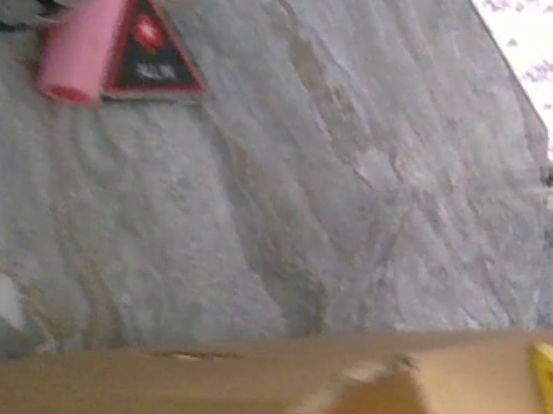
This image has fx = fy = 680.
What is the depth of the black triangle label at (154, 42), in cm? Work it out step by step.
Actual size ≈ 4.4 cm
Edge pixels: (154, 0), (154, 97)
Apparent size = 97 − 0 = 97 px
Distance = focal length × actual size / apparent size = 680 × 4.4 / 97 = 30.8 cm
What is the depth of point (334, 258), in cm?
42.2
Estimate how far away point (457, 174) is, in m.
0.58
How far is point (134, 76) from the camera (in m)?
0.29
